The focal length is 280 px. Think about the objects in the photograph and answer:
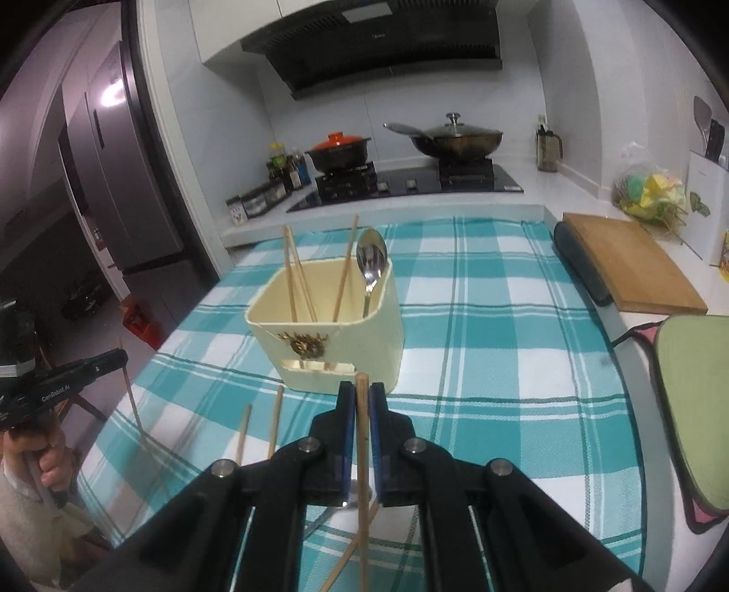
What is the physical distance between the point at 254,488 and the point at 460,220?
2.338 ft

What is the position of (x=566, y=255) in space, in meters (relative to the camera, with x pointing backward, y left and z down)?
(-0.423, -0.397, -0.114)

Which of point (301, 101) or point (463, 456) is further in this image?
point (301, 101)

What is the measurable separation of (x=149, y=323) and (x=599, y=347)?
2.129m

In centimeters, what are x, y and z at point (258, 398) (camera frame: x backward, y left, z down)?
(-36.9, 14.5, 11.8)

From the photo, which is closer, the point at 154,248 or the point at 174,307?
the point at 154,248

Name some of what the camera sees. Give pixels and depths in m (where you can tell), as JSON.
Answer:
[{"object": "metal spoon", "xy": [353, 493]}, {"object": "dark mat", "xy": [580, 268], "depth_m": 0.364}]

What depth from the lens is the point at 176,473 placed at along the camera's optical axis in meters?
0.281

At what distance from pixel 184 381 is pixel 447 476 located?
503 mm

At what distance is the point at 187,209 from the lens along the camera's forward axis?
2.543 ft

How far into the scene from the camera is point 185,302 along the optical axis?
1.145 metres

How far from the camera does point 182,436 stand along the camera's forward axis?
332 millimetres

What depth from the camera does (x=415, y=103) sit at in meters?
0.905

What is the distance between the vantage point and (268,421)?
33.3cm

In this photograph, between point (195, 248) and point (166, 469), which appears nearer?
point (166, 469)

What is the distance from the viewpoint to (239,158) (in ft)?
3.080

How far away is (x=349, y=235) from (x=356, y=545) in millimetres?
685

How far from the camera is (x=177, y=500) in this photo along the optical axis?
1.86 inches
